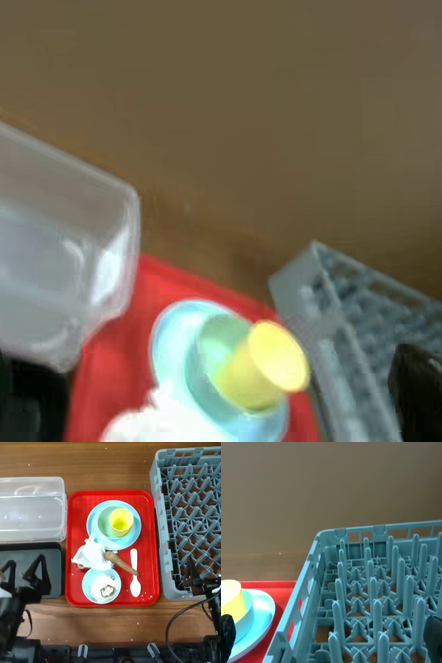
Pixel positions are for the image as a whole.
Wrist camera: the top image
Taken left-right from the claw, the yellow cup at (266, 361) is located three inches right.
Depth-wise, along the approach, the yellow cup at (266, 361) lies in front of the fingers by nine inches.
